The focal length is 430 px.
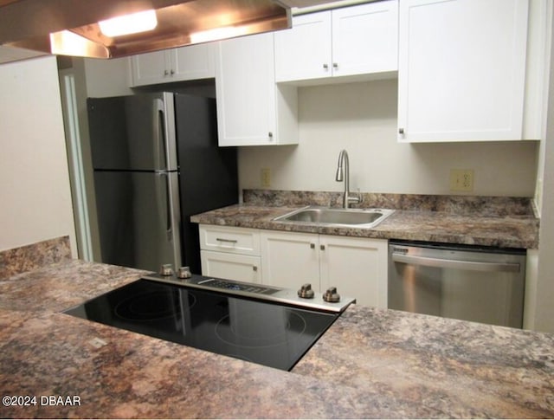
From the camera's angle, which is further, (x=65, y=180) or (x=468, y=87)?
(x=468, y=87)

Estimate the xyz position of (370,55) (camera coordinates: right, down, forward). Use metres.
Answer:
(0.53, -0.87, 2.39)

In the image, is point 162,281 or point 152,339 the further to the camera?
point 162,281

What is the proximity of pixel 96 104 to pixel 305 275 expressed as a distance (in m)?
1.82

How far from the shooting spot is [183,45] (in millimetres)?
1198

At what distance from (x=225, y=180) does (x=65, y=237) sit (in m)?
1.51

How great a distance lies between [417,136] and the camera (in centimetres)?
232

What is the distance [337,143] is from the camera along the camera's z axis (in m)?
2.92

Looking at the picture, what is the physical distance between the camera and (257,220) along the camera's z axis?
2.55 metres

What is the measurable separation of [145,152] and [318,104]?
1200mm

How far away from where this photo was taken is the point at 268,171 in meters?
3.20

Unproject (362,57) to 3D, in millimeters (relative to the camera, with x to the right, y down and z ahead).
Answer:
(484, -864, 2414)

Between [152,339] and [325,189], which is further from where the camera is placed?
[325,189]

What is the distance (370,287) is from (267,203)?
119 cm

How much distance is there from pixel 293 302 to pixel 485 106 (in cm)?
156

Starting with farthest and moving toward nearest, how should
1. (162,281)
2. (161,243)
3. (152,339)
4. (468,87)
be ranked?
1. (161,243)
2. (468,87)
3. (162,281)
4. (152,339)

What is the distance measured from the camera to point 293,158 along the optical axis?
3096 mm

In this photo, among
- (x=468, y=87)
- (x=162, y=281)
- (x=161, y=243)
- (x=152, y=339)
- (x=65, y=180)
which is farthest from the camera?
(x=161, y=243)

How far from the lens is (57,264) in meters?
1.68

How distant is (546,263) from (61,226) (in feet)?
6.63

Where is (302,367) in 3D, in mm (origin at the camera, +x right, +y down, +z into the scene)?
(52, 320, 864)

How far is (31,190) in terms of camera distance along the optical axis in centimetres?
166

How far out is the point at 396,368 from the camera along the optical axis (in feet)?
2.78
